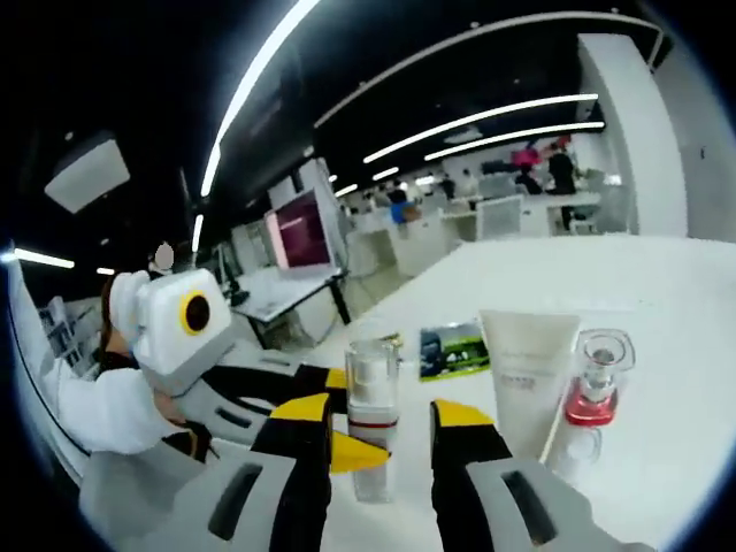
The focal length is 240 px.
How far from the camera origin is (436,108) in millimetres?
3070

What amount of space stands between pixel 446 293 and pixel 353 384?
553 millimetres

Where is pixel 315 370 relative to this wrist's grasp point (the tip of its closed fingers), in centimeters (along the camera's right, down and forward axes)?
(-5.8, 0.2, 2.8)

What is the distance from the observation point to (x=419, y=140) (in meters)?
3.720

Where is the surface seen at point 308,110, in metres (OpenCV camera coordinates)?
(-0.153, -0.359, 0.382)

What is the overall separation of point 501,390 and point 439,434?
0.089 m

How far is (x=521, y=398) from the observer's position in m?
0.127

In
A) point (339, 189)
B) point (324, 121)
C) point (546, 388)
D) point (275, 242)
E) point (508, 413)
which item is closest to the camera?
point (546, 388)

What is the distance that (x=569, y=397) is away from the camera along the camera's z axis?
10.8 cm

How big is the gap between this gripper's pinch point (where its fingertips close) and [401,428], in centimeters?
19.6

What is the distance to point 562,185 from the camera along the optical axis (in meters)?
2.354

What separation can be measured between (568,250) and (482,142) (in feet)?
11.980

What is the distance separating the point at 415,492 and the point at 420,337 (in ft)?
1.037

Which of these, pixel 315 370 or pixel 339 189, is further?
pixel 339 189

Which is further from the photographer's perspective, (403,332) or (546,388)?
(403,332)

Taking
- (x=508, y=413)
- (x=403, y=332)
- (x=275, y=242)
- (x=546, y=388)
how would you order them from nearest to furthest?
(x=546, y=388)
(x=508, y=413)
(x=403, y=332)
(x=275, y=242)

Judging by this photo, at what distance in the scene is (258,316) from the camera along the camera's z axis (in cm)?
52.4

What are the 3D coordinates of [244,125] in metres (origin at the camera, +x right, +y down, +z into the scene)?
(-0.406, -0.470, 0.504)

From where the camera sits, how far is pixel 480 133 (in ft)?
10.638

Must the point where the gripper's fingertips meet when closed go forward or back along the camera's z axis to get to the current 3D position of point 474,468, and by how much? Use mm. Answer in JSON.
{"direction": "back", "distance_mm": 79}

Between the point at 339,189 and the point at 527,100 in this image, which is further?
the point at 339,189

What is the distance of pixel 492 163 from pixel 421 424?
4.224 metres

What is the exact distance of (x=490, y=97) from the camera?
2.638m

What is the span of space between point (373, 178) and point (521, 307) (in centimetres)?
444.5

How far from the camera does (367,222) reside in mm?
3510

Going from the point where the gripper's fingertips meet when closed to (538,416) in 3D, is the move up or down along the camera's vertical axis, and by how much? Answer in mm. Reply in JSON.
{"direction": "down", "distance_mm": 32}

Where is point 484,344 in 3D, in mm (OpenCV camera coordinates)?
(172, 97, 385)
